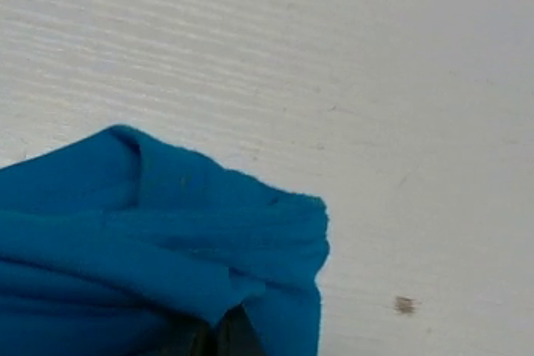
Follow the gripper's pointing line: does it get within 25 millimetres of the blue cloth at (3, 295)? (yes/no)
no

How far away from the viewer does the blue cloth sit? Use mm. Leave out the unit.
147

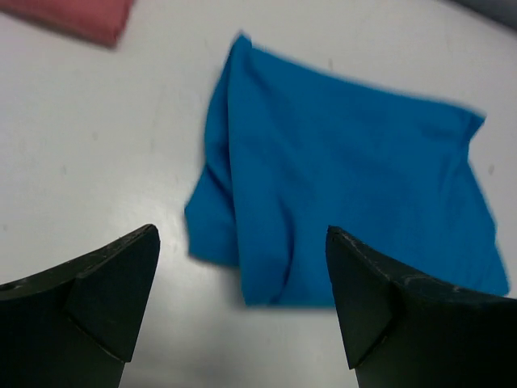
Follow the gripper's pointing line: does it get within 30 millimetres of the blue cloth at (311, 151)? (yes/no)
no

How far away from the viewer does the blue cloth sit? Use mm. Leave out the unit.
237

